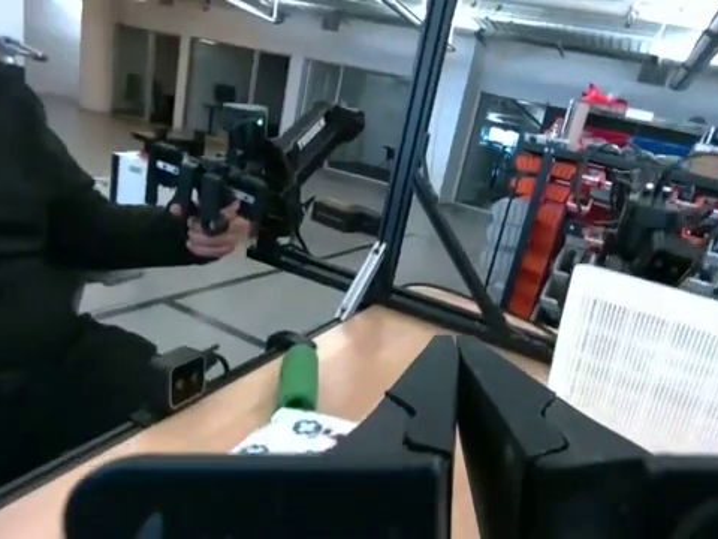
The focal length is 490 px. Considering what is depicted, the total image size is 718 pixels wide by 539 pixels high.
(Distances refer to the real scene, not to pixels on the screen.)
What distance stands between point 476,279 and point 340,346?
0.821ft

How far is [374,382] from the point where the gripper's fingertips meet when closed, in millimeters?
486

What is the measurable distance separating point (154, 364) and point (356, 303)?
37.0 cm

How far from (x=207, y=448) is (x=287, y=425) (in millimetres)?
75

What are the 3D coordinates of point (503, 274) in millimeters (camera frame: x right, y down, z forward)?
(826, 30, 2696)

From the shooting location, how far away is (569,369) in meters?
0.386

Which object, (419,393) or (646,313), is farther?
(646,313)

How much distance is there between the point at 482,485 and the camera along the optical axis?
7.8cm

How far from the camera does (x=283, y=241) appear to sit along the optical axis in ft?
3.075

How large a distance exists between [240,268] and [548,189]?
202.8cm

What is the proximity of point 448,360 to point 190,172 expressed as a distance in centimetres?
67.7

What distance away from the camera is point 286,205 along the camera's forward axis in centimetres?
88.9

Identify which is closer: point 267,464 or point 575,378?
point 267,464

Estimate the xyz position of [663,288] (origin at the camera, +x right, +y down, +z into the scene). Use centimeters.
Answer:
(24.4, 1.5, 36.5)

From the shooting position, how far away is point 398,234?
2.645 ft

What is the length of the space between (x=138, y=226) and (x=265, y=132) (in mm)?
239

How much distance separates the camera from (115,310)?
2.438m

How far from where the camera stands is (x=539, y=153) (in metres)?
2.485

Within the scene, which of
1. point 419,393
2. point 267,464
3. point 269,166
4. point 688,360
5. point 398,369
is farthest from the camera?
point 269,166

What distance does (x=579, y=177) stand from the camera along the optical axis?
2128 millimetres

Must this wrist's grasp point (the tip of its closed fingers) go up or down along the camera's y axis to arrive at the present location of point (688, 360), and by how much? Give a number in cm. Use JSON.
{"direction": "down", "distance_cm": 5.2}

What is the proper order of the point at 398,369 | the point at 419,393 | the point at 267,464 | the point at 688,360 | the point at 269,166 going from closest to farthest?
the point at 267,464 < the point at 419,393 < the point at 688,360 < the point at 398,369 < the point at 269,166

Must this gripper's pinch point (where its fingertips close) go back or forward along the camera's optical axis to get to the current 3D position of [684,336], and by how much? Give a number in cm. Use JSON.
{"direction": "forward", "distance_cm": 25.0}

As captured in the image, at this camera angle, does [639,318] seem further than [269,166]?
No

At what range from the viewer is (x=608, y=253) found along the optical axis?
58.3 cm

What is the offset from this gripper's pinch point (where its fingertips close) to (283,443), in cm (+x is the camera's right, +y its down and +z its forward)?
(-8.0, 11.8, 28.0)

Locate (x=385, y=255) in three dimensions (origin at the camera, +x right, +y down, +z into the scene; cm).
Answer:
(4.6, -2.4, 81.2)
